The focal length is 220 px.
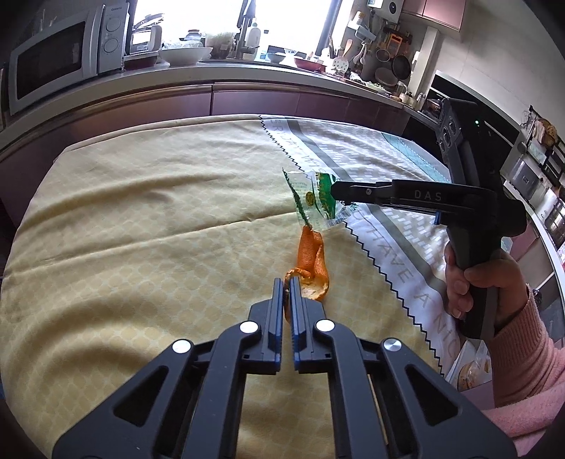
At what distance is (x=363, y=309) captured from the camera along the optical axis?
15.2cm

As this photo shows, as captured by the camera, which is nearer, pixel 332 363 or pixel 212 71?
pixel 332 363

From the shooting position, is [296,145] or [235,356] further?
[296,145]

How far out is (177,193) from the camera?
0.618 ft

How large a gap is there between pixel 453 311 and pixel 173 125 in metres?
0.45

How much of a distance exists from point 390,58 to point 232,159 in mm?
2034

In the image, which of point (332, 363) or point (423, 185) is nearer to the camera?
point (332, 363)

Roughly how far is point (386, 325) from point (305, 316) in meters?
0.10

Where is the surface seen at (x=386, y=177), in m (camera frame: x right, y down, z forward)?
(0.170, -0.085, 0.330)

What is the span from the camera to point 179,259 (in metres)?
0.14

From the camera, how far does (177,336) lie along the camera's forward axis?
10.6cm

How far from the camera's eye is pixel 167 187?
19.0 centimetres

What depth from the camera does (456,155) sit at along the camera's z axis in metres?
0.14

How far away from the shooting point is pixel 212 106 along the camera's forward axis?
518 mm

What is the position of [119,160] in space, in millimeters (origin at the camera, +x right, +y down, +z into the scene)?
(-211, -86, 204)

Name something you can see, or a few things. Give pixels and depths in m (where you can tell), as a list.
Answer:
- orange peel [313,259]: 0.159 m
- wrapper [314,197]: 0.189 m
- pink sleeve [530,353]
- yellow patterned cloth [141,211]: 0.163 m

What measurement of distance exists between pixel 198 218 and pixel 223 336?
12.5cm

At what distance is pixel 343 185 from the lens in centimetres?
19.1
